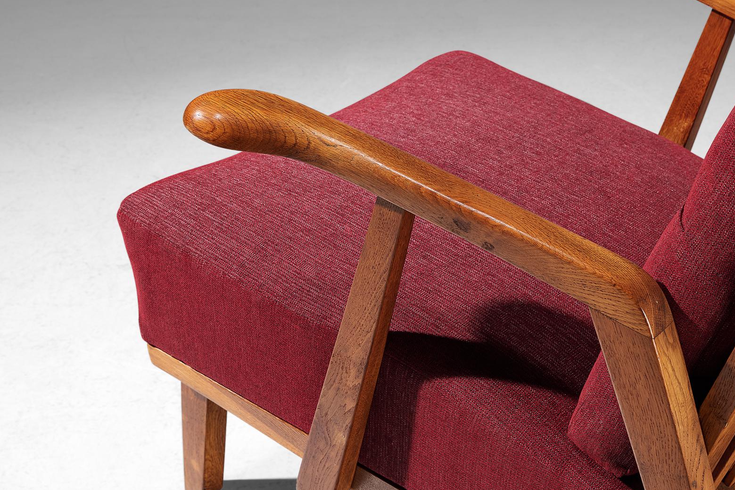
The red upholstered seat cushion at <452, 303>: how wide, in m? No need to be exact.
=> I'd put it at 0.51 meters.
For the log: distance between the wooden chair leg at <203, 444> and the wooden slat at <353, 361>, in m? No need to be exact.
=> Roughly 0.45 meters.
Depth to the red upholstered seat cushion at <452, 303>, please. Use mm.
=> Around 1770 millimeters.
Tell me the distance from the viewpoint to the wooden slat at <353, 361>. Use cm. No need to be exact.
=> Depth: 168 centimeters.
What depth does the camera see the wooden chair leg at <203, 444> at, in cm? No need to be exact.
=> I'd say 206 centimeters.
